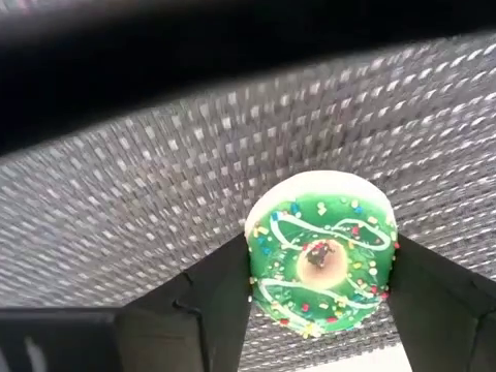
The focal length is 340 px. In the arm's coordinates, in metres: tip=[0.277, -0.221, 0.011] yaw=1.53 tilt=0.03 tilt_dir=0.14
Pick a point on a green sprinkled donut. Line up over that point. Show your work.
Green sprinkled donut: pixel (320, 233)
Going straight down, the gripper lands at: (320, 248)
Gap right in the image ≈ -0.002 m
Gap up in the image ≈ 0.013 m
Image right, in the arm's axes = (cos(yaw), sin(yaw)) = (cos(1.53), sin(1.53)) = (0.041, 0.999)
Image up, in the arm's axes = (-sin(yaw), cos(yaw)) = (-0.999, 0.041)
Move = gap right × image right + gap up × image up = -0.002 × (0.041, 0.999) + 0.013 × (-0.999, 0.041) = (-0.013, -0.001) m
Goal = tip + move = (0.277, -0.221) + (-0.013, -0.001) = (0.264, -0.222) m
Length of the move = √((-0.013)² + (-0.001)²) = 0.013 m
Lined up already (within 0.02 m)? 0.013 < 0.02, so yes
